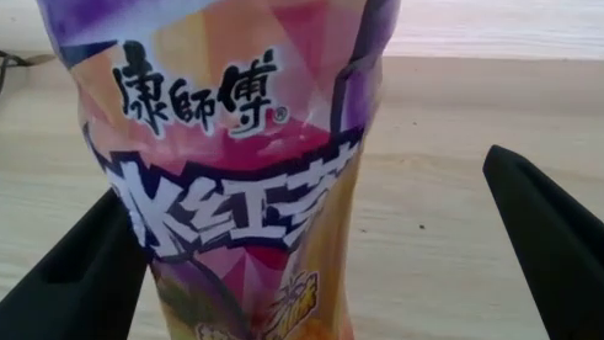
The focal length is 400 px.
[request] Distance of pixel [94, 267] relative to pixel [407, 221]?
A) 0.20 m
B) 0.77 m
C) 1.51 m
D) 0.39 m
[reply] A
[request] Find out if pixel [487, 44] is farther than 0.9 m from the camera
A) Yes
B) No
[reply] B
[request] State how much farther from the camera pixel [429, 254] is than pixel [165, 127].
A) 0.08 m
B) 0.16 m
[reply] B
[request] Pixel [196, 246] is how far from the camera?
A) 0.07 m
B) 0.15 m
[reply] A
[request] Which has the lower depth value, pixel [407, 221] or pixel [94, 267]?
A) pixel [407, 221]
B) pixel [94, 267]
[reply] B
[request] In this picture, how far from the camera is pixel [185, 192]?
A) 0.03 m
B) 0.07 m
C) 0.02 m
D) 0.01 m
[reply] B
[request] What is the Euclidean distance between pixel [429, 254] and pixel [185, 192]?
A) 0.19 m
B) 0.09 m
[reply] A
